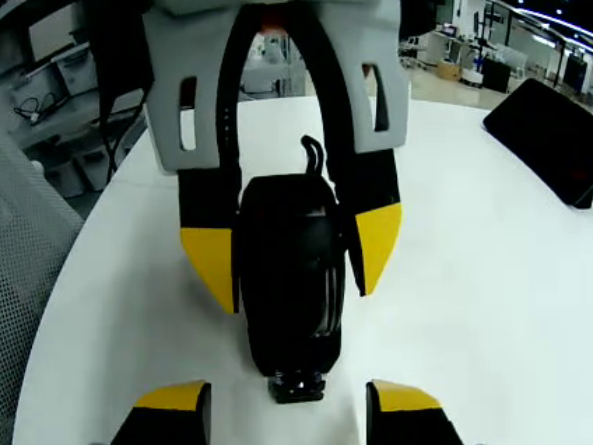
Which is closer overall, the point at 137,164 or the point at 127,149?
the point at 137,164

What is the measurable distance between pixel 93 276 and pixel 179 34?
0.646 feet

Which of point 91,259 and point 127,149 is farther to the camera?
point 127,149

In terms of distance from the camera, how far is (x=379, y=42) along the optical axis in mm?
92

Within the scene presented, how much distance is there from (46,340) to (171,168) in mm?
175

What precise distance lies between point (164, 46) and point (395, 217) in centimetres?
11.0

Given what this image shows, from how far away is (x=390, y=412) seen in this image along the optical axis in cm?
7.6

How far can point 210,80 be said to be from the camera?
0.091 m

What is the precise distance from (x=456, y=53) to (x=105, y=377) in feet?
16.803

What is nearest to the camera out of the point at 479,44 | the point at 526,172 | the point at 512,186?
the point at 512,186

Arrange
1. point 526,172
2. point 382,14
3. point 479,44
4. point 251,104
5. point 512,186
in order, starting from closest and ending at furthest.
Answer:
point 382,14 → point 512,186 → point 526,172 → point 251,104 → point 479,44

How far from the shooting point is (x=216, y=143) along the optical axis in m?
0.100

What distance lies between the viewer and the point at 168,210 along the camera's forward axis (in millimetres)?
252

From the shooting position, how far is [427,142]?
0.357 meters

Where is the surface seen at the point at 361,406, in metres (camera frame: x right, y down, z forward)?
(0.035, 0.094, 0.129)

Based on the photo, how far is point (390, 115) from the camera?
0.341 ft

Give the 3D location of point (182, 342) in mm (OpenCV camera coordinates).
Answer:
(-67, 70, 157)

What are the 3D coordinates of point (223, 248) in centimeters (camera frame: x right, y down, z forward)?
(-2.9, 1.0, 11.3)

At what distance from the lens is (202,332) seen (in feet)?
0.534

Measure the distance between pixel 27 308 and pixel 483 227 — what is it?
413mm

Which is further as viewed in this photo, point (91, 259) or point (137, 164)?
point (137, 164)

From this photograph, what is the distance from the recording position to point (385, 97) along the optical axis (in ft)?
0.331

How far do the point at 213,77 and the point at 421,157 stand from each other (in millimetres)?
293
